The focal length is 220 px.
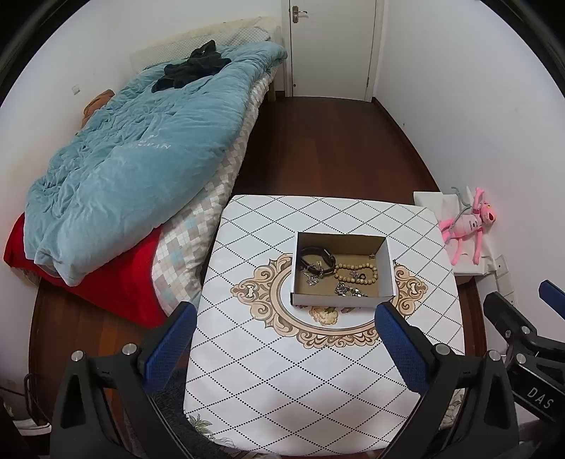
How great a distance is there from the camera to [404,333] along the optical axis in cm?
7.8

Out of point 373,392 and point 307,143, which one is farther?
point 307,143

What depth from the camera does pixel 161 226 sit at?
44.5cm

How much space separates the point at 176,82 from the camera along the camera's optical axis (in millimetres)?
969

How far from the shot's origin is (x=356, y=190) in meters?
1.155

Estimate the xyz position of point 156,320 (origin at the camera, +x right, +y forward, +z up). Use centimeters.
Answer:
(-31.6, 44.7, -20.1)

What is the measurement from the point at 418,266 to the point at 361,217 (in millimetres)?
181

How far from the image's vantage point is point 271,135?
4.845 feet

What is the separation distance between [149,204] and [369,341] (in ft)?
1.662

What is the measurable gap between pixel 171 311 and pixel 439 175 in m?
1.430

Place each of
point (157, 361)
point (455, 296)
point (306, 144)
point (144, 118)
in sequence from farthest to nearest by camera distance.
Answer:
point (306, 144) → point (144, 118) → point (455, 296) → point (157, 361)

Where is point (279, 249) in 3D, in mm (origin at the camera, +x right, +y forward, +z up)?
(-8, 457, -20)

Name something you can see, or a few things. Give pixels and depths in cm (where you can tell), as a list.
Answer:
- small open cardboard box [338, 301]: 35.6 cm
- beige bead bracelet [357, 273]
- pink plush toy [465, 226]: 68.3 cm
- white patterned table [282, 370]: 32.8 cm
- black bracelet [316, 254]
- blue quilt [134, 165]: 38.3 cm

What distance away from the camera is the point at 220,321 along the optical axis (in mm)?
377

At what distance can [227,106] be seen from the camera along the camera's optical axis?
0.604 m

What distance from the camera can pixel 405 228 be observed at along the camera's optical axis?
18.70 inches

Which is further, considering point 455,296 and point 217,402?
point 455,296

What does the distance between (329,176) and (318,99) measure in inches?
50.67
